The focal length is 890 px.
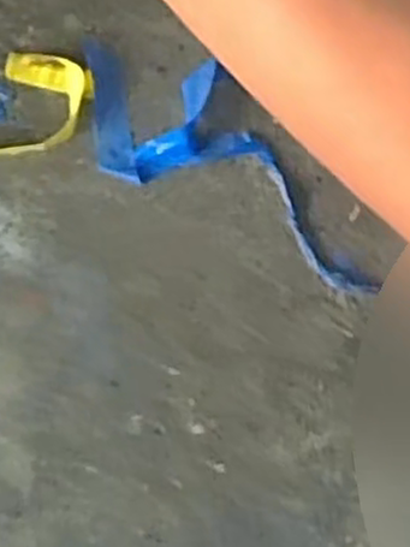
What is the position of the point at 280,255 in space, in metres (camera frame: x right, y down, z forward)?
(0.053, -0.014, 0.642)

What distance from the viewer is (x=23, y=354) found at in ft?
2.017

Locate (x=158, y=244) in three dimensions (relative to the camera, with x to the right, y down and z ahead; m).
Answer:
(-0.033, -0.021, 0.632)

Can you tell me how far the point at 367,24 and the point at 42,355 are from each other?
43.0 centimetres

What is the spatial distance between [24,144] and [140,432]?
217 millimetres

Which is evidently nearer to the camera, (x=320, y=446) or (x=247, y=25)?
(x=247, y=25)

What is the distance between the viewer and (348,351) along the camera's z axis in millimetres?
634

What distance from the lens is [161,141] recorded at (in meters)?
0.634

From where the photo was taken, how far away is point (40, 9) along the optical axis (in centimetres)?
66.1

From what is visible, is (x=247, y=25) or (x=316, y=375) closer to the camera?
(x=247, y=25)

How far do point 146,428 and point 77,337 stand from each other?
0.076 metres

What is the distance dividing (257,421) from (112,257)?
0.148m

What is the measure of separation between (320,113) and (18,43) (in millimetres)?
460

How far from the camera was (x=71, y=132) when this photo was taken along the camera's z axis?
0.639 metres

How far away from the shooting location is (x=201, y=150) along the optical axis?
0.646 meters

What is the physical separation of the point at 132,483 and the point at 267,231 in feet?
0.645

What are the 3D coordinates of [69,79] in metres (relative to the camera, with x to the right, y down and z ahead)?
(-0.102, -0.145, 0.649)

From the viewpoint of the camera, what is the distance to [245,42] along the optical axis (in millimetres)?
254

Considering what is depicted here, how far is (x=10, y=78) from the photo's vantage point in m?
0.649

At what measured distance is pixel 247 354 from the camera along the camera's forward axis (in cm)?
62.7

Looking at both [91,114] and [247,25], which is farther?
[91,114]
